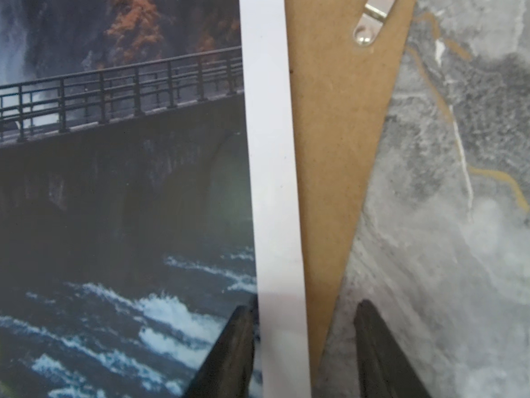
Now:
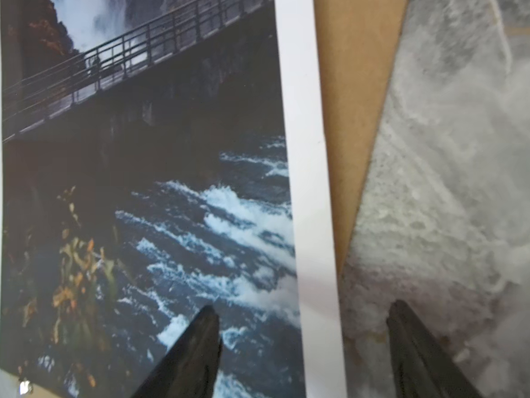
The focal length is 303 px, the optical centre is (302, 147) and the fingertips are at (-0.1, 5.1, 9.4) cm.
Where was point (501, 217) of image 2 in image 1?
[462, 342]
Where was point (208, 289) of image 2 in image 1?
out of view
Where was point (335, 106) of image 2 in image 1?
[307, 219]
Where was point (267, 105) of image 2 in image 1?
[230, 210]
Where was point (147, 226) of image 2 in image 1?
[51, 340]
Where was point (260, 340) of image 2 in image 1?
out of view
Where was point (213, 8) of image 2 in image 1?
[161, 81]
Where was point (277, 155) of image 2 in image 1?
[243, 268]
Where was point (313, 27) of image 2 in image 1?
[291, 132]
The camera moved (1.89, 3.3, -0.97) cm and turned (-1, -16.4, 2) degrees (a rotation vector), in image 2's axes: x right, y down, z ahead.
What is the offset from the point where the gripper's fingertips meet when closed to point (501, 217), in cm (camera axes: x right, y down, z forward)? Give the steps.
In image 1: (462, 342)
Lens distortion: small
With the camera's turn undone = (462, 342) rotated by (1, 16.4, -2) degrees = (603, 371)
Disparity in y = 371 - 217 = 154 px
Pixels from centre = 371 - 147 = 224 px
Depth = (focal length × move down - pixels from centre × move ahead) / disparity = (303 × 3.3 - 224 × (-0.97)) / 154 = (999.9 - (-217.28)) / 154 = 1217.18 / 154 = 7.9 cm
Right of the camera ≈ 5.3 cm
Down from the camera ≈ 1.7 cm
Offset = (right, down, depth) - fingertips = (5.3, 1.7, 7.9) - (-0.1, 5.1, 9.4) = (5.4, -3.4, -1.5) cm
Would closing now pinch that exact spot? no
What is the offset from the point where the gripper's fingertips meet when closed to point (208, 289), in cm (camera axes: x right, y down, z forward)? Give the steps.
In image 1: out of view, so can't triangulate
Estimated depth ≈ 13.0 cm
Right of the camera ≈ -4.0 cm
Down from the camera ≈ 5.7 cm
Offset = (right, down, depth) - fingertips = (-4.0, 5.7, 13.0) - (-0.1, 5.1, 9.4) = (-3.9, 0.6, 3.6) cm
Would closing now pinch that exact spot? no
